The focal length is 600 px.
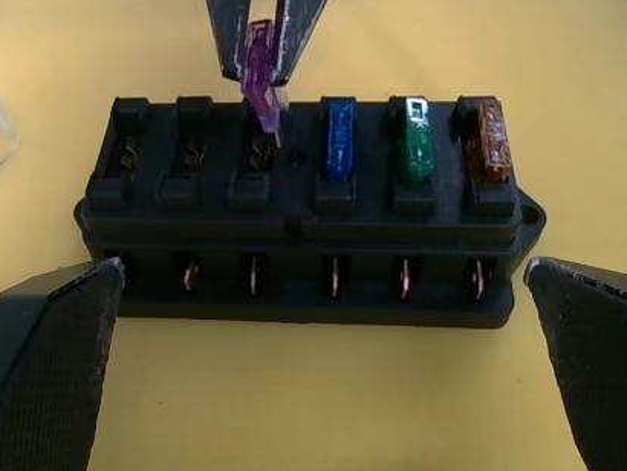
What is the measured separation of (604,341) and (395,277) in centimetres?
6.1

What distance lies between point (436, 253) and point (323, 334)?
35mm

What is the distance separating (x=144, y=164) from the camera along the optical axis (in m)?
0.141

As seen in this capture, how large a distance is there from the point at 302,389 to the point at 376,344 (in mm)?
21

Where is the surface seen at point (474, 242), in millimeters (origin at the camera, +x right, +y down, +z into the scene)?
(35, 2, 133)

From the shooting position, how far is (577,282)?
91 millimetres

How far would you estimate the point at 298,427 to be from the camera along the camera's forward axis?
132mm

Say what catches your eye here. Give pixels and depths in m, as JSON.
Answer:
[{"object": "green fuse", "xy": [415, 142], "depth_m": 0.136}, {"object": "blue fuse", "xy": [338, 139], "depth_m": 0.138}, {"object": "fuse box", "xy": [305, 208], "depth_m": 0.133}, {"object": "purple fuse", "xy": [262, 78], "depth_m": 0.110}, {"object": "orange fuse", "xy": [484, 139], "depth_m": 0.137}]

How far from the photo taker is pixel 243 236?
0.443ft

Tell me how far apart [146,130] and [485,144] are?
8.1cm

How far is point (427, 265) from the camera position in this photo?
13.8 cm

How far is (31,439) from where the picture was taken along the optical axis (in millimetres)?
65

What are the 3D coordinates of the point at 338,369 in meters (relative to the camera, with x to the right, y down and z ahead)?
(0.006, 0.031, 0.142)

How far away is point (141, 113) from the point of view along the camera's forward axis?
5.71 inches

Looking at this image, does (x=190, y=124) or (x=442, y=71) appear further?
(x=442, y=71)

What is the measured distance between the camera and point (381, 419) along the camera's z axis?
13.3cm

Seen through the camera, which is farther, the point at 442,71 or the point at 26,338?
the point at 442,71

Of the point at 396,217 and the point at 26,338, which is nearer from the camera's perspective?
the point at 26,338
